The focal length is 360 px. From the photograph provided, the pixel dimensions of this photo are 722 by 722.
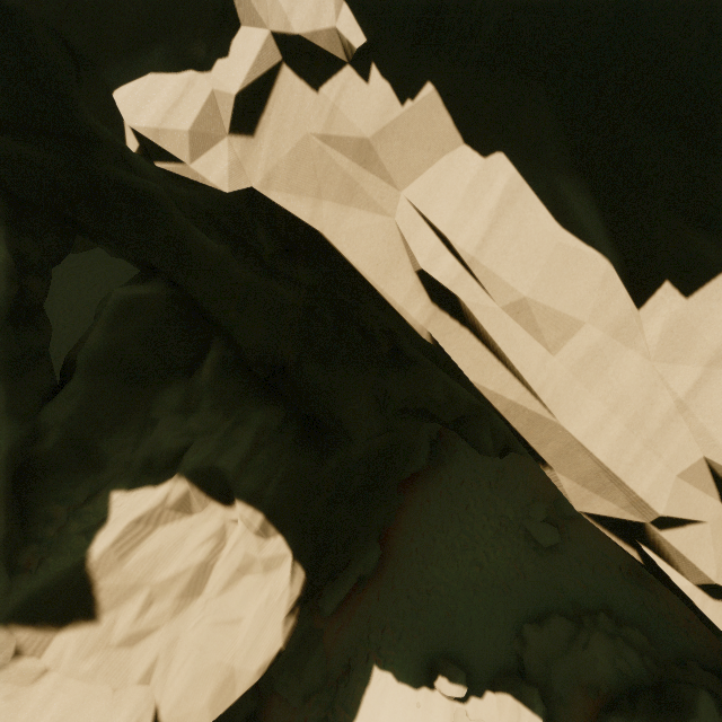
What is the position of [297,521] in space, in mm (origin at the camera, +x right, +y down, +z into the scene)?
(-1973, 4975, 11172)

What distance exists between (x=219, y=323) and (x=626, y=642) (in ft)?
69.6

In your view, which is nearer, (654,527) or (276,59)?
(654,527)

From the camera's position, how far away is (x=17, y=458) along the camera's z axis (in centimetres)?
869

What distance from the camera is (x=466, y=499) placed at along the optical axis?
1867 cm

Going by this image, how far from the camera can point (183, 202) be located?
7.08 m

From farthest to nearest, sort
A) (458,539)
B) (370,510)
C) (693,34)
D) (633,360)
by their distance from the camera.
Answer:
(458,539), (370,510), (633,360), (693,34)

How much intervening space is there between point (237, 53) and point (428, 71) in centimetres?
265

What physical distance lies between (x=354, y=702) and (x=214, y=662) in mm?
7102

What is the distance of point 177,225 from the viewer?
961 cm

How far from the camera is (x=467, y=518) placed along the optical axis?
18156 millimetres

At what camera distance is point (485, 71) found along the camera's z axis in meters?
4.58

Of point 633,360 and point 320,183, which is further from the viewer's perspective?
point 320,183

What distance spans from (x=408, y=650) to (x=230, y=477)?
435 inches

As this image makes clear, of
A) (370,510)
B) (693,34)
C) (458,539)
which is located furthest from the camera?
(458,539)

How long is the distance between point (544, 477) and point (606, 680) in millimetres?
8421

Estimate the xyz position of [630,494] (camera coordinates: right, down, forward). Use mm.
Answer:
(3430, 1704, 4602)

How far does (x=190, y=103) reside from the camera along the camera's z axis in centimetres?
502

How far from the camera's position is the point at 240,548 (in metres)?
10.1

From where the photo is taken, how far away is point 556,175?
4.69 meters

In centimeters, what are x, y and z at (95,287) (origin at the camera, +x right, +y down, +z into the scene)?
(-2293, -638, 3116)

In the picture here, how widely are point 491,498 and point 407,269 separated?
17.3 meters
